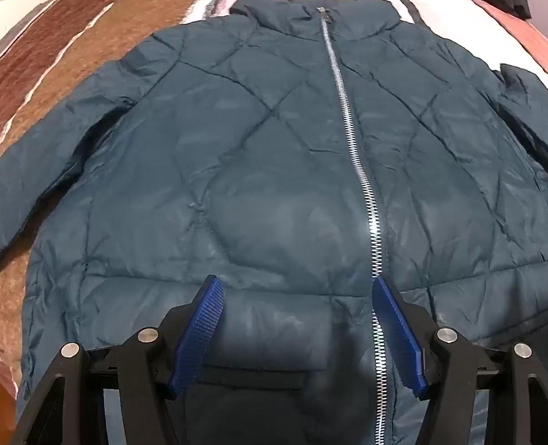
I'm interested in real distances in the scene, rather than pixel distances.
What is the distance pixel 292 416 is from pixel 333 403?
0.086 feet

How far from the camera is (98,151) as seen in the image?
0.716ft

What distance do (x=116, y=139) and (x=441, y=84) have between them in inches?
13.58

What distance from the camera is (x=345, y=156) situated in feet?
0.686

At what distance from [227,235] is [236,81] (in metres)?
0.160

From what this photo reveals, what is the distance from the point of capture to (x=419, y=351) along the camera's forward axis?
0.067 meters

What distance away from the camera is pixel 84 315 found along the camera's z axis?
151 mm

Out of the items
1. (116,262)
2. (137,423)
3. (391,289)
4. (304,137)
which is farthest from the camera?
(304,137)

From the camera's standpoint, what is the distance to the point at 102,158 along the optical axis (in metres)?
0.213

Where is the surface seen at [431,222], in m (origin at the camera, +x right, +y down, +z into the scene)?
(0.112, 0.001, 0.180)

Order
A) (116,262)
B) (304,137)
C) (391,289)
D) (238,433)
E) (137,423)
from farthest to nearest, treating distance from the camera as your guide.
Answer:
1. (304,137)
2. (116,262)
3. (238,433)
4. (391,289)
5. (137,423)

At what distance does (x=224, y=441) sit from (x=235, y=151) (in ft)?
0.648

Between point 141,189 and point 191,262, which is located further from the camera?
point 141,189

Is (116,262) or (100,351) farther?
(116,262)

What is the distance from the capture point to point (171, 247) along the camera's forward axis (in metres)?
0.173

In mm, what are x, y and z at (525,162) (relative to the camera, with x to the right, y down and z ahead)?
(268, -63, 207)

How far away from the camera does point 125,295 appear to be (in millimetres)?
157

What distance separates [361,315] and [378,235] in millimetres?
54

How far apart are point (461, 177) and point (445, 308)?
4.47 inches

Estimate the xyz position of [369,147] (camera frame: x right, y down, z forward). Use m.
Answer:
(0.077, -0.061, 0.214)

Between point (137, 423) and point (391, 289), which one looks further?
point (391, 289)

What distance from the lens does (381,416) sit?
5.47 inches

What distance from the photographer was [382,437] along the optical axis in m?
0.132
